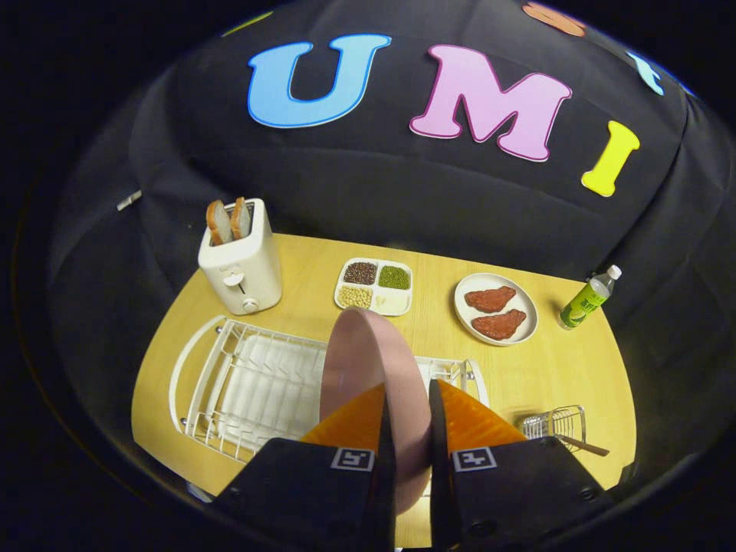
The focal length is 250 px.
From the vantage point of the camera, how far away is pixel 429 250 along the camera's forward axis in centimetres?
71.3

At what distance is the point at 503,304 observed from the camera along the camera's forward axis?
493 millimetres

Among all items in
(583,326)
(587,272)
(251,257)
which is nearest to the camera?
(251,257)

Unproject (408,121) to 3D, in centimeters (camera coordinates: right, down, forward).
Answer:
(6.5, -38.0, 43.7)

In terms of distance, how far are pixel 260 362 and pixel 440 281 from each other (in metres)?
0.426

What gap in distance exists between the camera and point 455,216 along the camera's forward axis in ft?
2.017

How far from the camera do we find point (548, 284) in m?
0.569

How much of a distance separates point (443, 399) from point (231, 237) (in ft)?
1.453

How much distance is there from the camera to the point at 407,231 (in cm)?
66.5

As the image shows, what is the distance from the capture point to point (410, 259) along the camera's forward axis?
611 millimetres

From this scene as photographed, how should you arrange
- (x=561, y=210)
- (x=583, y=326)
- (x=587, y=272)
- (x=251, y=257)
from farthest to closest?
(x=587, y=272) → (x=561, y=210) → (x=583, y=326) → (x=251, y=257)

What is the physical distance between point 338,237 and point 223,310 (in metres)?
0.383

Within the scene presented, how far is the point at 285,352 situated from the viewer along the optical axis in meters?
0.398

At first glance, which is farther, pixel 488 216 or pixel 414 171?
pixel 488 216

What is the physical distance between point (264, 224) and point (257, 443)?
0.430m

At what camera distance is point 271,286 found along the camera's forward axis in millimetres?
444

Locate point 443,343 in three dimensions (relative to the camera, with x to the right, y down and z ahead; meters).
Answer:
(0.138, 0.144, 0.438)

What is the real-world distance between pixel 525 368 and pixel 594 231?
62.8 cm

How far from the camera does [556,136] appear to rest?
15.12 inches

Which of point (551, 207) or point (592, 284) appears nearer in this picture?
point (592, 284)

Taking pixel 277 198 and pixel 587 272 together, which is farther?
pixel 587 272

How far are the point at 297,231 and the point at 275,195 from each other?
0.460 feet

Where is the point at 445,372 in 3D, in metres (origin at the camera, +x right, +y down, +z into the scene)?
(0.122, 0.184, 0.375)
